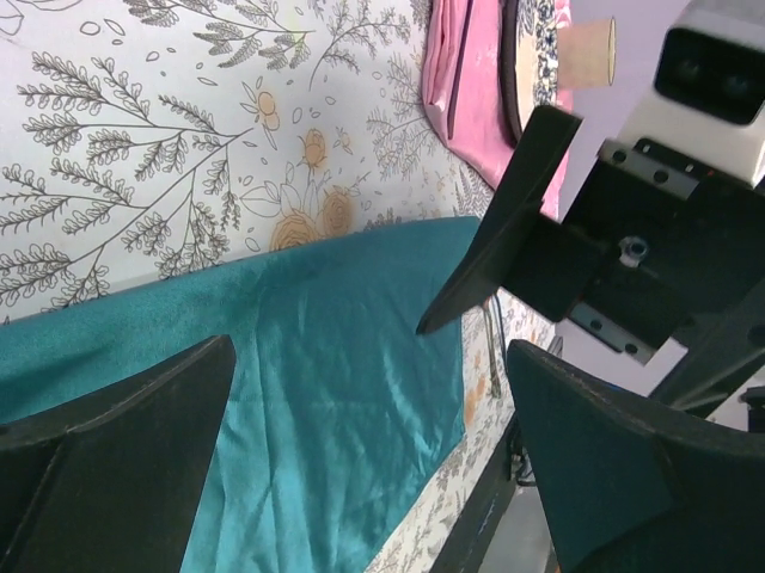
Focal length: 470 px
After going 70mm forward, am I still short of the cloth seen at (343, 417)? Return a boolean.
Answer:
false
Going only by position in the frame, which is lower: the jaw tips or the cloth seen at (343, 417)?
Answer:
the cloth seen at (343, 417)
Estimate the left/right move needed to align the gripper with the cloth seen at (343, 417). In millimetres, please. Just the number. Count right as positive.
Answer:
-17
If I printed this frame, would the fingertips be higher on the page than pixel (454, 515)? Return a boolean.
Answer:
true
